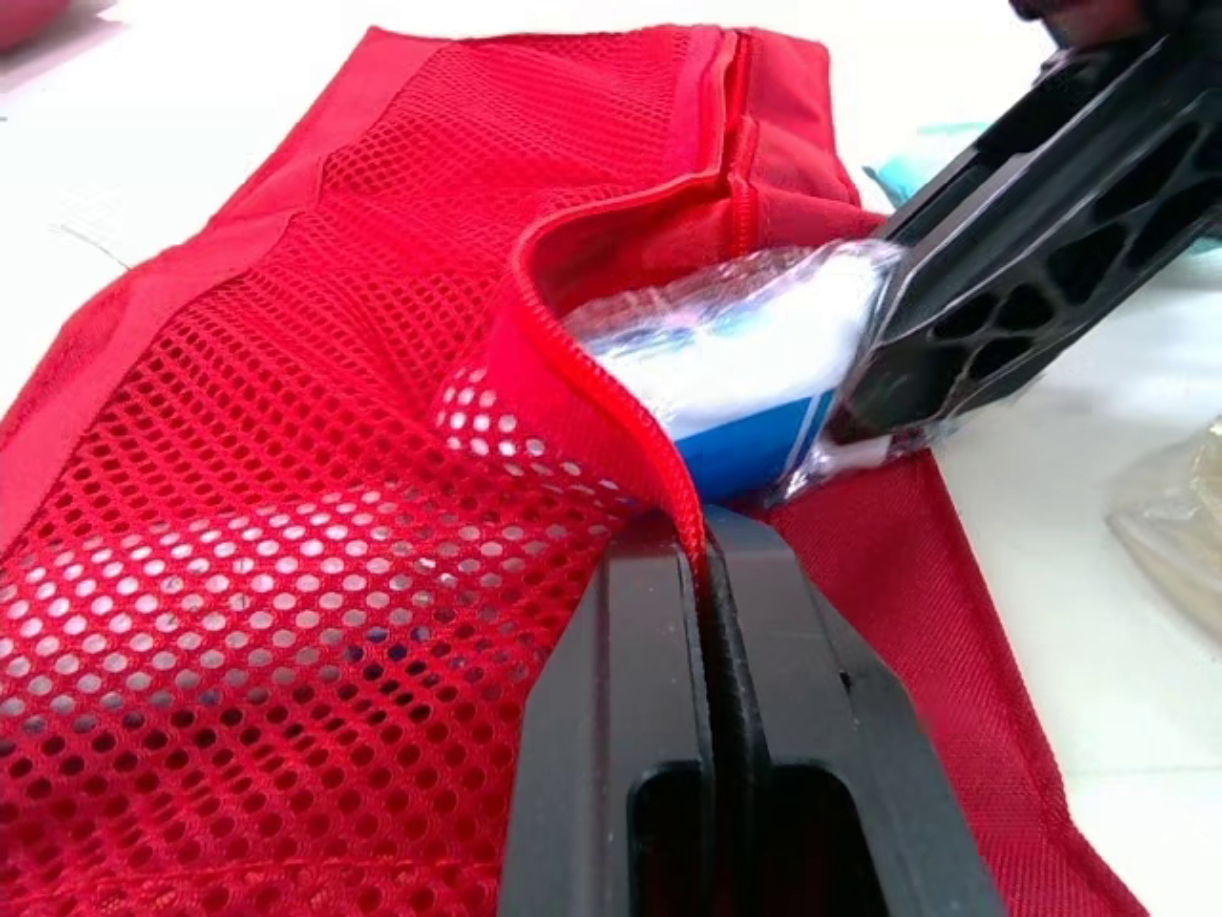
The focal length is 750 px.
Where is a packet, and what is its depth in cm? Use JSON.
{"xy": [745, 362], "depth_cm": 10.6}
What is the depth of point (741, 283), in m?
0.12
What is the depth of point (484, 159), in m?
0.20
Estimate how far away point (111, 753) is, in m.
0.09
